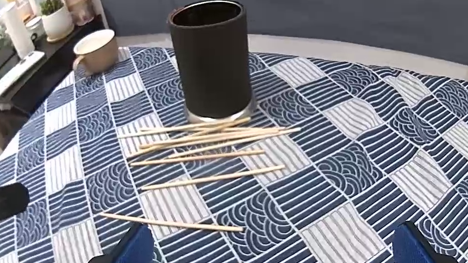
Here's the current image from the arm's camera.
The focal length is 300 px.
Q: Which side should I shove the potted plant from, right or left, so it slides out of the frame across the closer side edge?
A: right
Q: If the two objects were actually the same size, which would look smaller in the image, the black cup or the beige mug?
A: the beige mug
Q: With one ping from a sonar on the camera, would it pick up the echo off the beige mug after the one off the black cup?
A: yes
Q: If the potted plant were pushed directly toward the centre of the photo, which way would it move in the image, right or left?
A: right
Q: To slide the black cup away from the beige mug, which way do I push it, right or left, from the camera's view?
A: right
